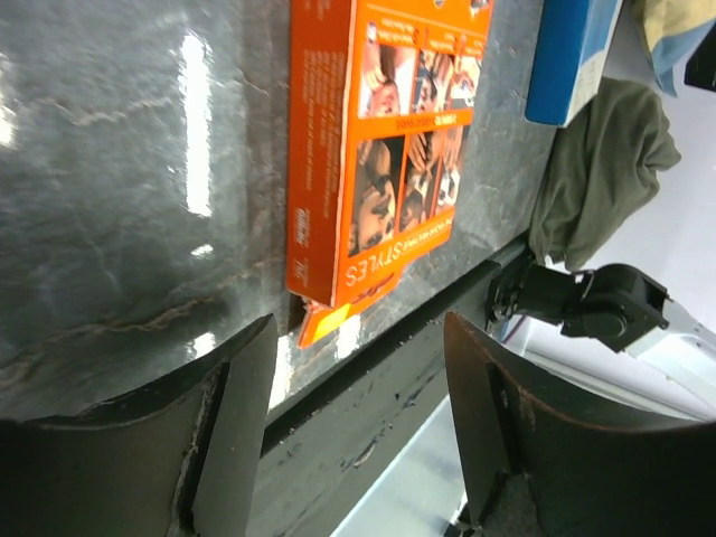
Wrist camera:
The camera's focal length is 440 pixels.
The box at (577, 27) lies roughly twelve inches from the fingertips.
